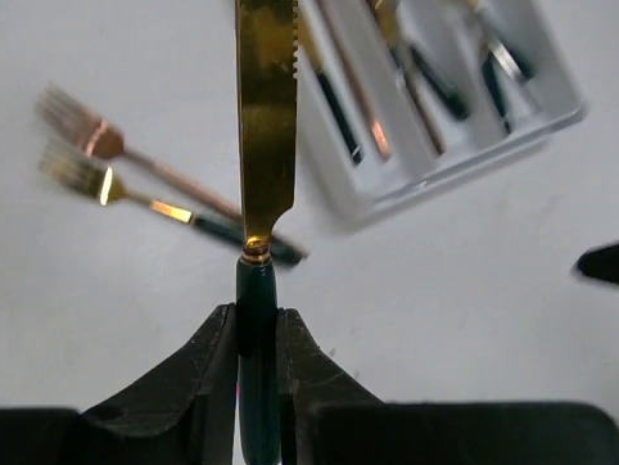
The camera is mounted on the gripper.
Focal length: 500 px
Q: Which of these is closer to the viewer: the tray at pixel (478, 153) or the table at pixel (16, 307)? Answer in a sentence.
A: Of the table at pixel (16, 307) and the tray at pixel (478, 153), the one nearer the lens is the table.
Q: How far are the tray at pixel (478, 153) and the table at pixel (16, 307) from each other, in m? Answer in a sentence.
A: distance from the tray at pixel (478, 153) to the table at pixel (16, 307) is roughly 0.383 meters
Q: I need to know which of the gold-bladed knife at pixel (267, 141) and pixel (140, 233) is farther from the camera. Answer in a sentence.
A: As for the gold-bladed knife at pixel (267, 141) and pixel (140, 233), the farther away is pixel (140, 233).
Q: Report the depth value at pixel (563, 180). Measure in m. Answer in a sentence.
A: The depth at pixel (563, 180) is 0.518 meters.
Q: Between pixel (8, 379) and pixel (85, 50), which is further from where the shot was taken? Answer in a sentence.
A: For pixel (85, 50) versus pixel (8, 379), the deeper object is pixel (85, 50).
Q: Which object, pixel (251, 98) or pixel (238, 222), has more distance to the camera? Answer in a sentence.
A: In this photo, of pixel (251, 98) and pixel (238, 222), the more distant one is pixel (238, 222).
